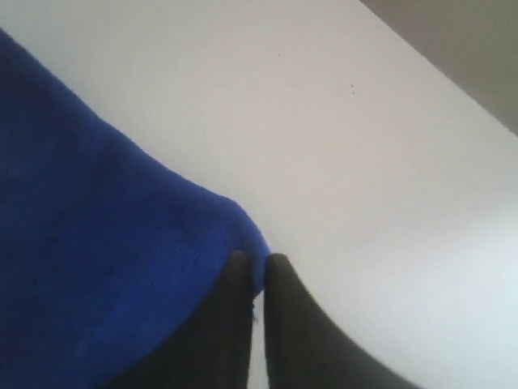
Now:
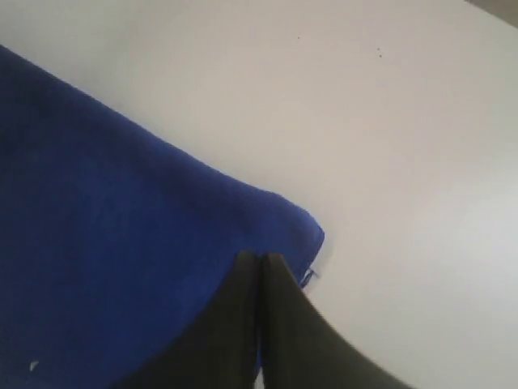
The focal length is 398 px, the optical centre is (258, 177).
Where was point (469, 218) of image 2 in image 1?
[422, 273]
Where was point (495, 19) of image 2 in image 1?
[456, 90]
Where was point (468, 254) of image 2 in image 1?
[418, 311]
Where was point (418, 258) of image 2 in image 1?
[370, 306]
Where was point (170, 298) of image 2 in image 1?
[83, 310]
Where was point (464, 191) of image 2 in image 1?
[419, 244]
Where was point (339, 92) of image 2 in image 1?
[311, 121]
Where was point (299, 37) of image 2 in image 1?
[278, 59]
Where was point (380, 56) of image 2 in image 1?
[353, 97]
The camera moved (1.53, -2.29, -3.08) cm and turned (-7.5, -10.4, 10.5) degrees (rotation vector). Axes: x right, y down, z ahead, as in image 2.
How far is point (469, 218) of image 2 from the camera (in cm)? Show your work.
Same point in image 1: (422, 273)
Lens distortion: small
Without the rotation = (422, 273) rotated by (7.5, 10.4, -10.5) degrees = (522, 186)
Shift in x = 522 - 469 = 53 px
Pixels from centre = 522 - 258 = 264 px
Depth = (focal length × move right - pixels from centre × move ahead) / shift = (398 × 1.53 - 264 × (-3.08)) / 53 = (608.94 - (-813.12)) / 53 = 1422.06 / 53 = 26.8 cm
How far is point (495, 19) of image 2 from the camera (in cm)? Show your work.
Same point in image 1: (456, 90)
Lens distortion: small
Without the rotation = (456, 90) rotated by (7.5, 10.4, -10.5) degrees = (540, -29)
Shift in y = -29 - 19 = -48 px
Pixels from centre = -29 - 177 = -206 px
Depth = (focal length × move down - pixels from centre × move ahead) / shift = (398 × (-2.29) - (-206) × (-3.08)) / (-48) = (-911.42 - 634.48) / (-48) = -1545.9 / (-48) = 32.2 cm
